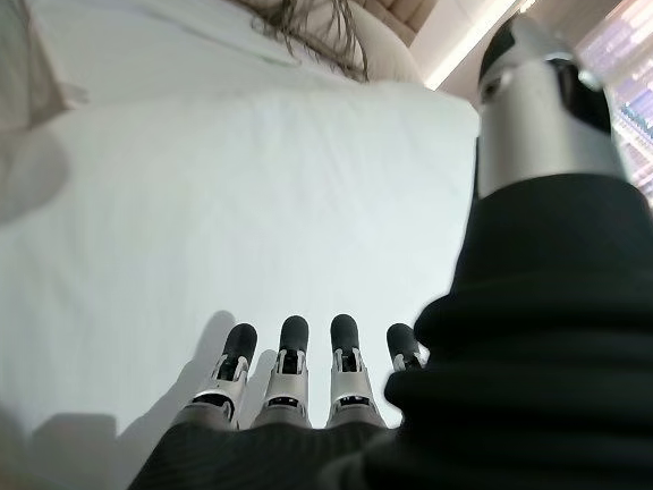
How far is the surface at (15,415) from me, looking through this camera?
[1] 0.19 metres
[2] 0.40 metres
[1] 0.19 metres
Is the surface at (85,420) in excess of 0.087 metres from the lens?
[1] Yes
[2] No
[1] Yes
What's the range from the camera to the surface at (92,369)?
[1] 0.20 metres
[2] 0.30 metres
[1] 0.20 metres
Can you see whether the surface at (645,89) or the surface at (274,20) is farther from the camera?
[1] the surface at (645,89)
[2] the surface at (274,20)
[1] the surface at (645,89)
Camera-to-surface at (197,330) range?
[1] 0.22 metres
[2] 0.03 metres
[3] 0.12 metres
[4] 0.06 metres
[1] 0.22 metres
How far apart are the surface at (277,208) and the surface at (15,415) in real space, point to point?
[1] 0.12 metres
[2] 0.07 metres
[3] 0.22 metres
[3] 0.22 metres
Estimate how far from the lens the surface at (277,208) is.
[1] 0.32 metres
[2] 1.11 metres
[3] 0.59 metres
[1] 0.32 metres
